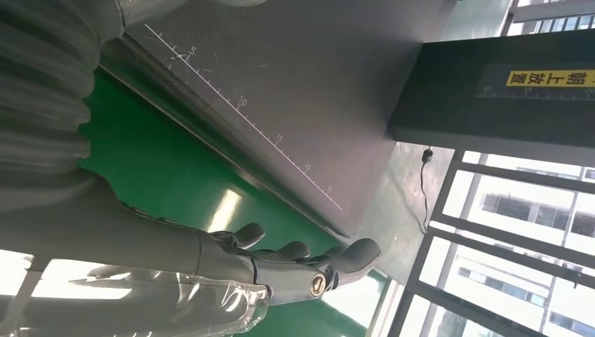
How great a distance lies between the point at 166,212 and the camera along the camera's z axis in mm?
266

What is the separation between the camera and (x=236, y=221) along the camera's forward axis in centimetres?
32.1
